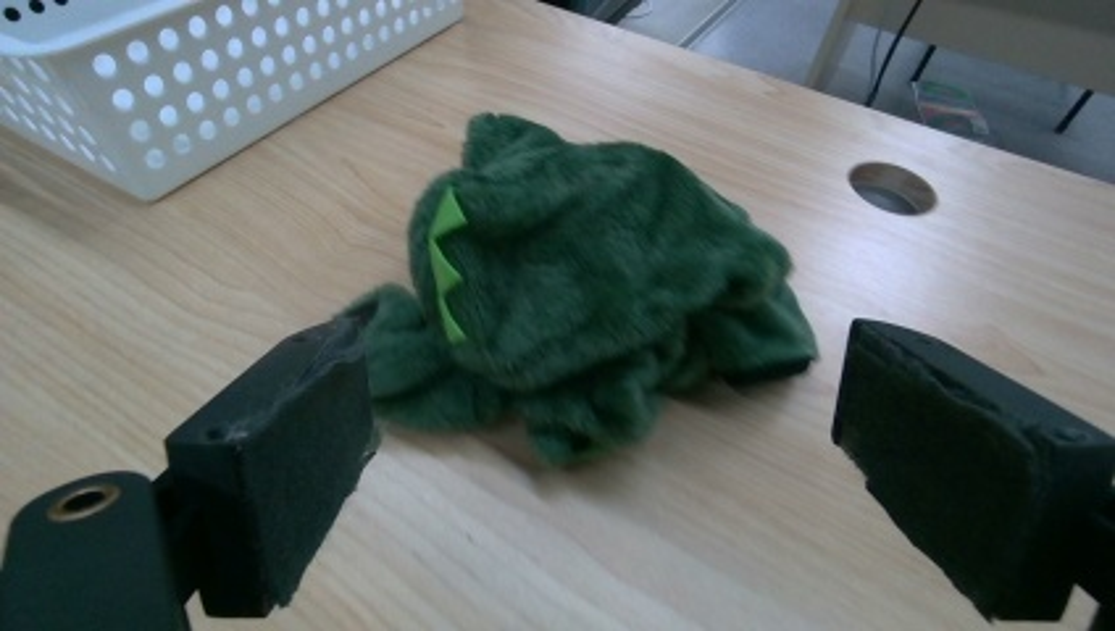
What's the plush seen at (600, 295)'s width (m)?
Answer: 0.156 meters
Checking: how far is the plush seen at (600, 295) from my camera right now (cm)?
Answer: 18.8 centimeters
